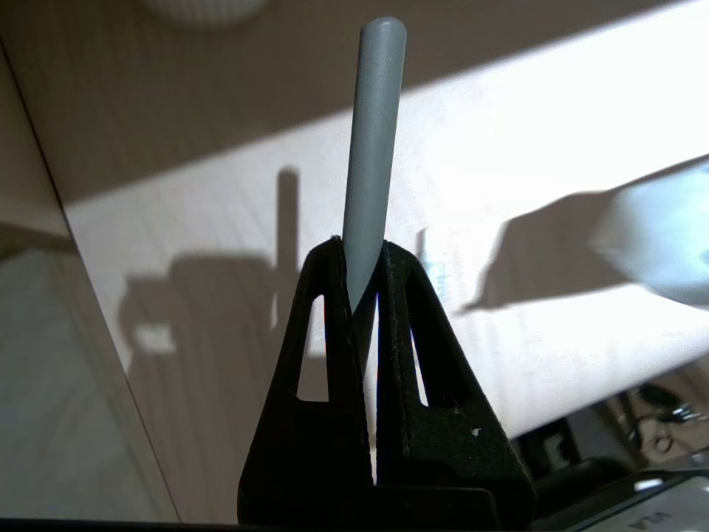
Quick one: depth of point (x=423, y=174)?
0.261 m
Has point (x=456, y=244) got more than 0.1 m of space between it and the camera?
Yes
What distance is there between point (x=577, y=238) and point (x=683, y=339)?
0.091 m
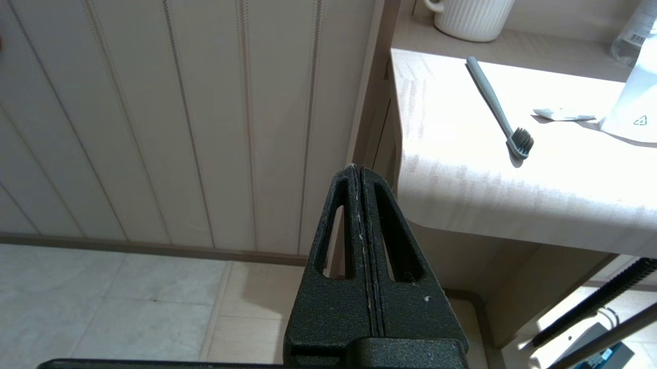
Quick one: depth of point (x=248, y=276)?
1.081 m
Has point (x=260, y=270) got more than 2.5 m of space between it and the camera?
No
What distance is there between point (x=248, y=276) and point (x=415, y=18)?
0.893 m
